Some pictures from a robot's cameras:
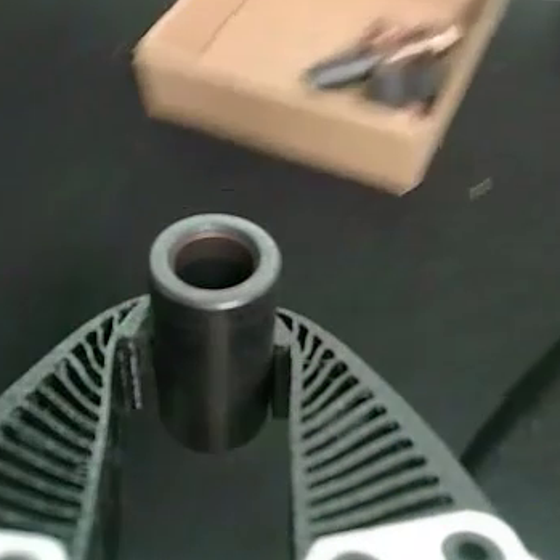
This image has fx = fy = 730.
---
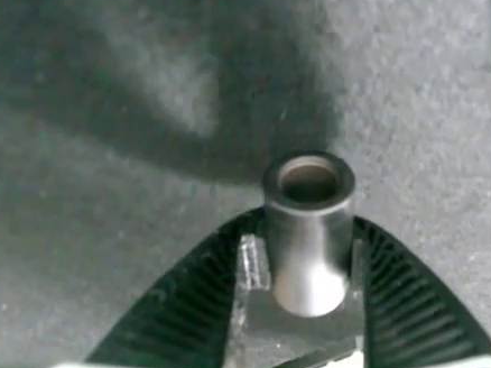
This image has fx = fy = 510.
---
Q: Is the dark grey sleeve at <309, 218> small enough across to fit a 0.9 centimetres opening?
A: No
